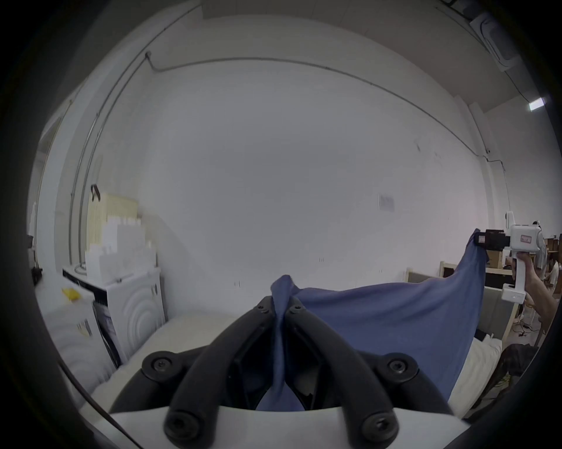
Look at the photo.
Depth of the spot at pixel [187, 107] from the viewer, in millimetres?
1198
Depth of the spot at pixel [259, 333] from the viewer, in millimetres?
69
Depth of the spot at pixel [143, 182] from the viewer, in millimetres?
1128
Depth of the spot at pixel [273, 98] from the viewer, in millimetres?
1297
